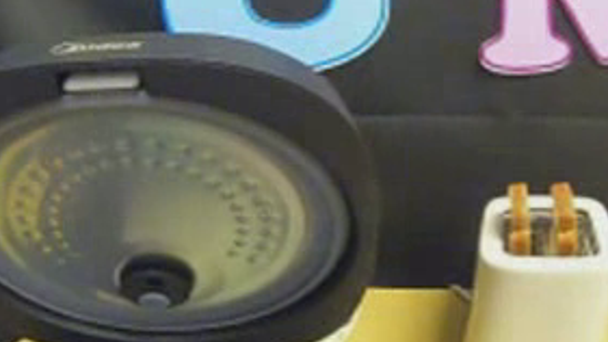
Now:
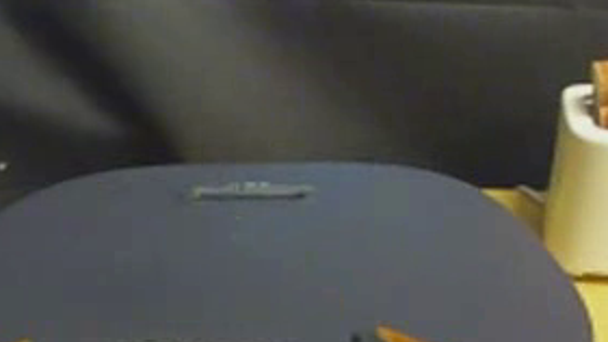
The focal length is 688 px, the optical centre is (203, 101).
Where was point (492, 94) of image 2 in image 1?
[423, 199]
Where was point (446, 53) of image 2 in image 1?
[383, 160]
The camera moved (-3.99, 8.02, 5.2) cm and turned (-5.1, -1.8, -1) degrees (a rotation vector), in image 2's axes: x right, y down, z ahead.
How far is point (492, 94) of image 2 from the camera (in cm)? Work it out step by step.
In image 1: (423, 199)
Lens distortion: too large to triangulate
Estimated depth: about 78.8 cm
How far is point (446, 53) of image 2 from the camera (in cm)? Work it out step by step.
In image 1: (383, 160)
Lens distortion: too large to triangulate
Estimated depth: about 79.0 cm
